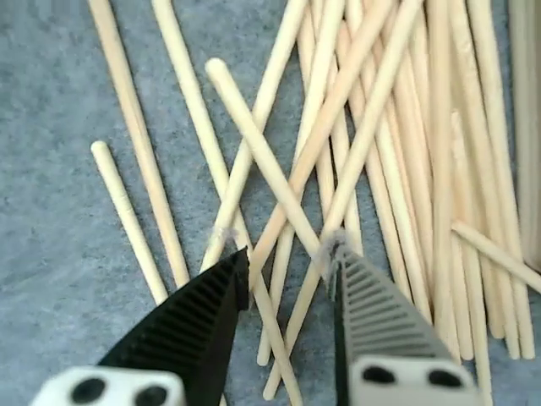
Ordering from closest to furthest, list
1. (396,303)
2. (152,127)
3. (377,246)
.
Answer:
(396,303) → (152,127) → (377,246)

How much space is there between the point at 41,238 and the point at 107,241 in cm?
2.5

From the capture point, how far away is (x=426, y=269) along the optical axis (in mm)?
154

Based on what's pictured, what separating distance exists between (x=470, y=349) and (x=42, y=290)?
187 millimetres

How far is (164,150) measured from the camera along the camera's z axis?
13.2cm

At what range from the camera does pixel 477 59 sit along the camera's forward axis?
12.0cm

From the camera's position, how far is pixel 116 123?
0.417 feet

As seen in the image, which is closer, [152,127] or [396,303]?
[396,303]

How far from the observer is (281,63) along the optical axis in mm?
116

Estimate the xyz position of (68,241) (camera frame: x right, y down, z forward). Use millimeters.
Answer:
(-79, 15, 149)

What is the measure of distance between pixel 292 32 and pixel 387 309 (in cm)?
8.2

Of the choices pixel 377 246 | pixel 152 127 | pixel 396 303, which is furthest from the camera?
pixel 377 246

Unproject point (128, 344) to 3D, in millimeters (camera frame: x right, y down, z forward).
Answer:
(-33, 32, 87)

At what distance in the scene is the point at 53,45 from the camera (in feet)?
0.383

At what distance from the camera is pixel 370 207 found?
0.466ft

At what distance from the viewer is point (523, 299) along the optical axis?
158 mm

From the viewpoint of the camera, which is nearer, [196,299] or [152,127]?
[196,299]

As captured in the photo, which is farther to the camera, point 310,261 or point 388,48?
point 310,261

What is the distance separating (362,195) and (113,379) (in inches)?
3.89

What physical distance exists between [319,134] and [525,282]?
10.8 cm

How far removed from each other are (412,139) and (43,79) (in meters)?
0.121

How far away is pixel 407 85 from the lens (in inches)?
4.77

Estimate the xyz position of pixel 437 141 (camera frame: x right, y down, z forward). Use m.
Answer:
(0.056, -0.021, 0.129)
